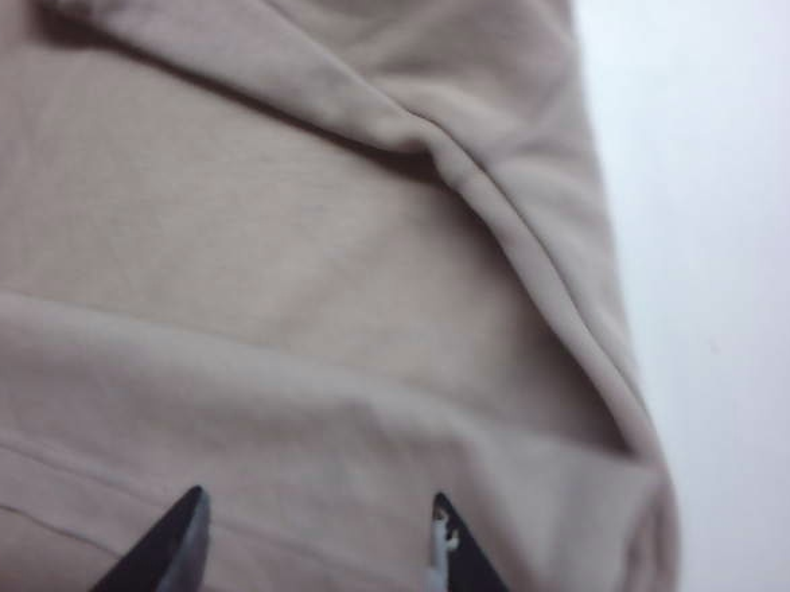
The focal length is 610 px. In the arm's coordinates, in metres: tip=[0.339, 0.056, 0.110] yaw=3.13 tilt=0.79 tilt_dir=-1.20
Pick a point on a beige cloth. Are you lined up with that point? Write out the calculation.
Beige cloth: at (218, 279)
Where the gripper would land if lowered straight down: (444, 450)
Gap right in the picture: about -0.076 m
Gap up in the picture: about 0.049 m
Picture right, in the arm's axes = (cos(yaw), sin(yaw)) = (cos(3.13), sin(3.13)) = (-1.000, 0.012)
Picture up, in the arm's axes = (-sin(yaw), cos(yaw)) = (-0.012, -1.000)
Move = gap right * picture right + gap up * picture up = -0.076 * (-1.000, 0.012) + 0.049 * (-0.012, -1.000) = (0.075, -0.050) m
Goal = tip + move = (0.339, 0.056) + (0.075, -0.050) = (0.414, 0.006) m
Distance to move = sqrt(0.075^2 + (-0.050)^2) = 0.090 m
Lined up (within 0.02 m)? 0.090 >= 0.02, so no
